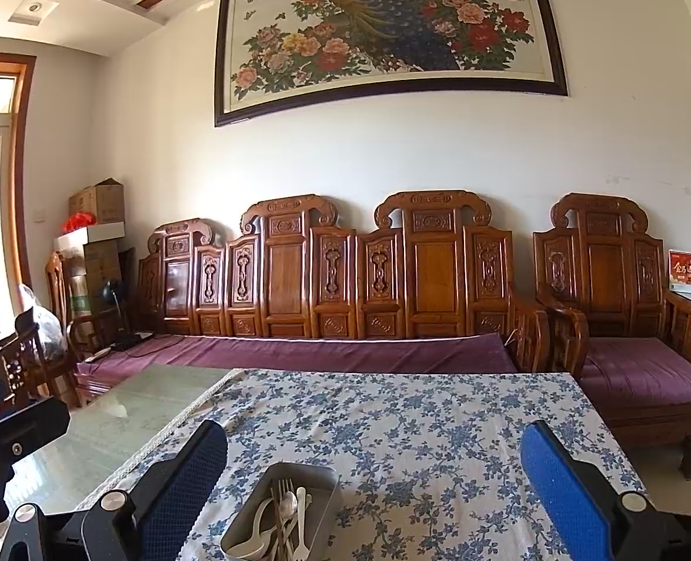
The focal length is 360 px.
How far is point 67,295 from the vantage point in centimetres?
165.5

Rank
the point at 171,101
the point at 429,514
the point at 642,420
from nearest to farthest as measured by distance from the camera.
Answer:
the point at 429,514, the point at 642,420, the point at 171,101

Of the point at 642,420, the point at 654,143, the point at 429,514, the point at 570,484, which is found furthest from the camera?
the point at 654,143

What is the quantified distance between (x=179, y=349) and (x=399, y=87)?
1.639 m

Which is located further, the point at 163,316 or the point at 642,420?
the point at 163,316

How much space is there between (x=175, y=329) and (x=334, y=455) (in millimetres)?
1623

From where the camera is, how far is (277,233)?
5.798 feet

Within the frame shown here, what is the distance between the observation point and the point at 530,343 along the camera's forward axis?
1.036 meters

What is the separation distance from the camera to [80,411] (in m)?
0.802

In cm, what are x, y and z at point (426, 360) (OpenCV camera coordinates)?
(29.2, 28.6, 126.0)

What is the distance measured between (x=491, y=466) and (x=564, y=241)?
123.4cm

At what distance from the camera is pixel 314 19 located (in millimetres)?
1566

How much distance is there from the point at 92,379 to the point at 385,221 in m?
1.638

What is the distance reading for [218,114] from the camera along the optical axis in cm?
179.8

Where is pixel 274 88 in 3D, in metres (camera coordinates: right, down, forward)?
(-0.384, -1.017, 1.691)

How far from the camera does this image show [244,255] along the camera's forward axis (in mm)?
1820

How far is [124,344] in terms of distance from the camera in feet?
5.598

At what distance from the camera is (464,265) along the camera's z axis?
4.964 feet

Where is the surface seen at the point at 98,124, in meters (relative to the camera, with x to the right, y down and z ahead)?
(-1.863, -1.234, 2.076)

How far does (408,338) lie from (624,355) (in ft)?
3.045

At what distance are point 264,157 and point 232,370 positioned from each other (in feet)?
3.844

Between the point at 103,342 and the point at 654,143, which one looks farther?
the point at 103,342

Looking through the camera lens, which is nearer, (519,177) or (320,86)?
(519,177)
